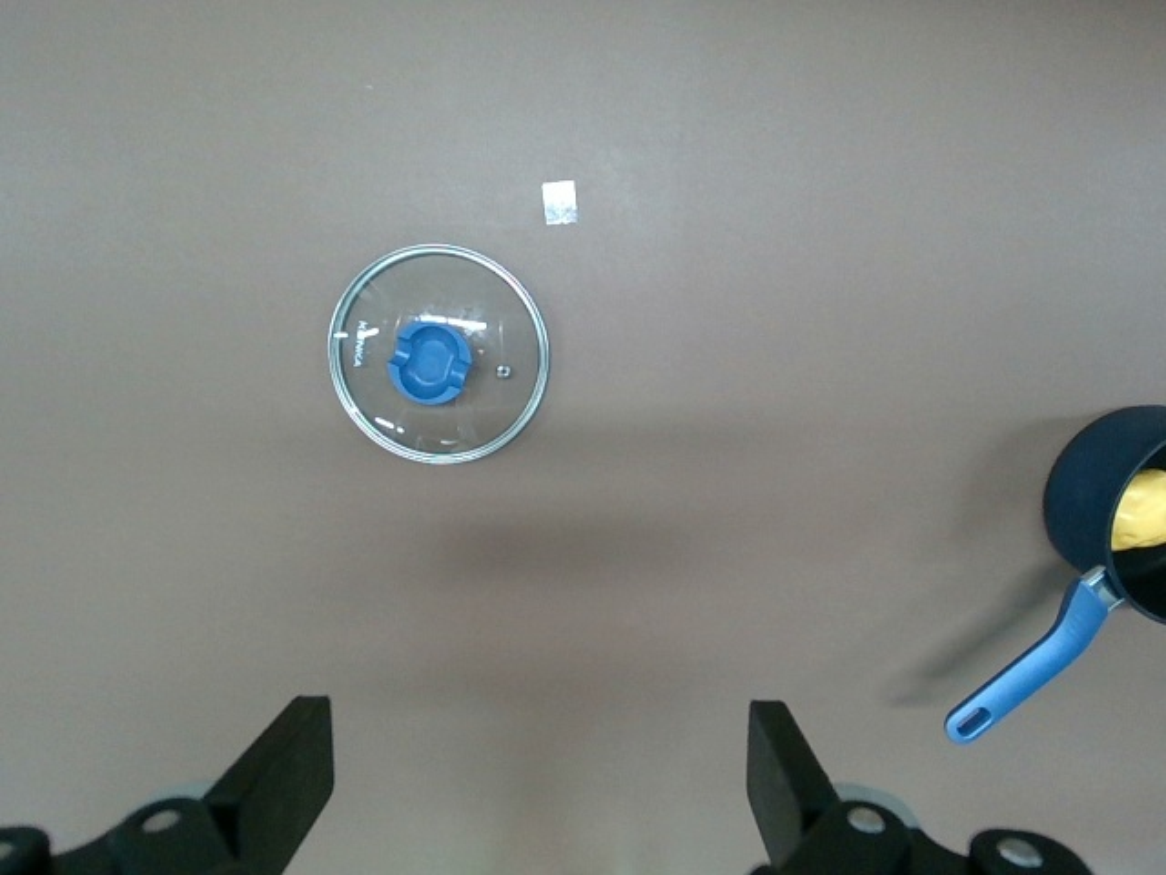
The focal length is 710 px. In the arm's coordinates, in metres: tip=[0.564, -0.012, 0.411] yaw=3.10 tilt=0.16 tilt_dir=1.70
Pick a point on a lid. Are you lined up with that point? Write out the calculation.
Lid: at (438, 354)
Spot straight below the gripper: (560, 394)
Offset right in the picture ≈ -0.091 m
Offset up in the picture ≈ 0.038 m
Picture right, in the arm's axes = (cos(yaw), sin(yaw)) = (cos(3.10), sin(3.10)) = (-0.999, 0.042)
Picture up, in the arm's axes = (-sin(yaw), cos(yaw)) = (-0.042, -0.999)
Move = offset right × picture right + offset up × picture up = -0.091 × (-0.999, 0.042) + 0.038 × (-0.042, -0.999) = (0.089, -0.042) m
New position = tip + move = (0.564, -0.012) + (0.089, -0.042) = (0.653, -0.054) m
Distance to move = √(0.089² + (-0.042)²) = 0.098 m
Lined up (within 0.02 m)? 0.098 ≥ 0.02, so no
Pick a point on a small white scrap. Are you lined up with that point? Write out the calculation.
Small white scrap: at (562, 203)
Spot straight below the gripper: (560, 394)
Offset right in the picture ≈ 0.006 m
Offset up in the picture ≈ 0.146 m
Picture right, in the arm's axes = (cos(yaw), sin(yaw)) = (cos(3.10), sin(3.10)) = (-0.999, 0.042)
Picture up, in the arm's axes = (-sin(yaw), cos(yaw)) = (-0.042, -0.999)
Move = offset right × picture right + offset up × picture up = 0.006 × (-0.999, 0.042) + 0.146 × (-0.042, -0.999) = (-0.012, -0.146) m
New position = tip + move = (0.564, -0.012) + (-0.012, -0.146) = (0.552, -0.158) m
Distance to move = √((-0.012)² + (-0.146)²) = 0.146 m
Lined up (within 0.02 m)? 0.146 ≥ 0.02, so no
